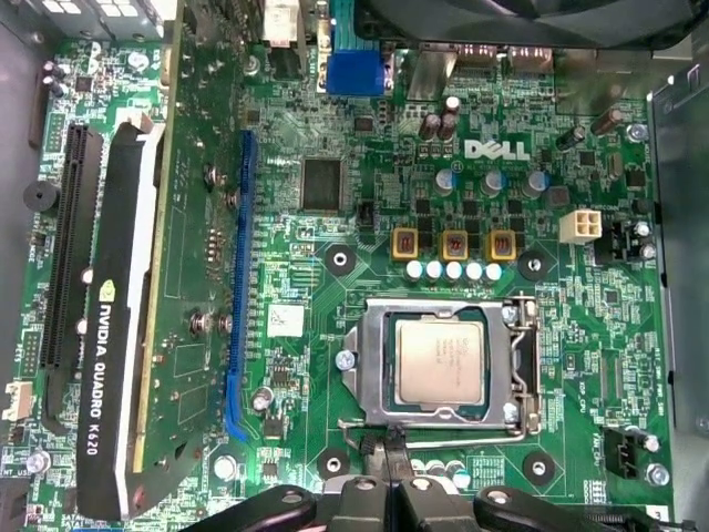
Which of the two, the graphics card located at [122, 333] or the cpu located at [439, 362], is further from the camera? Tell me briefly. Answer: My answer is the cpu.
How far back from the lens is the motherboard located at [332, 134]? Use inches. Tell me briefly. Answer: Roughly 6.9 inches from the viewpoint.
Can you tell how far point [232, 458] is from the camera? Use inches. Tell me briefly. Answer: It's roughly 6.2 inches from the lens.
Roughly how far is the motherboard located at [332, 134] from point [577, 27] in the actual scene? Use inches. Tell me briefly. Answer: Just about 3.6 inches.
between point [577, 27] and point [681, 70] which is further from camera
Tell me briefly. Answer: Point [681, 70] is further.
